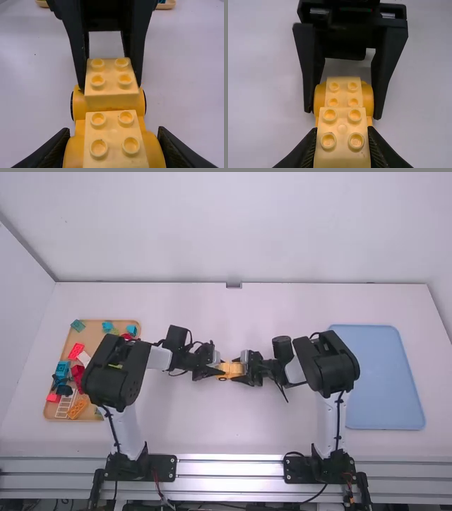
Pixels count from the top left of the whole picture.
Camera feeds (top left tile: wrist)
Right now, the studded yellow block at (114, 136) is 2.5cm from the gripper tips.
